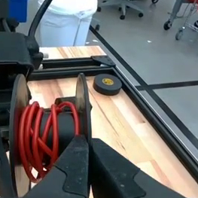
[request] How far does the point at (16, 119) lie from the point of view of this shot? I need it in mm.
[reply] 113 mm
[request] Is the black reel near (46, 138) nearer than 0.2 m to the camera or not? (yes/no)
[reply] yes
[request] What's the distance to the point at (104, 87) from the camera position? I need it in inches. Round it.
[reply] 26 in
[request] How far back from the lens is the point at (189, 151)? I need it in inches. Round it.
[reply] 21 in
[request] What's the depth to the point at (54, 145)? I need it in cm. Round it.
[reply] 11 cm
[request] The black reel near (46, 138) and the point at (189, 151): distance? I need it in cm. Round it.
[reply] 47 cm
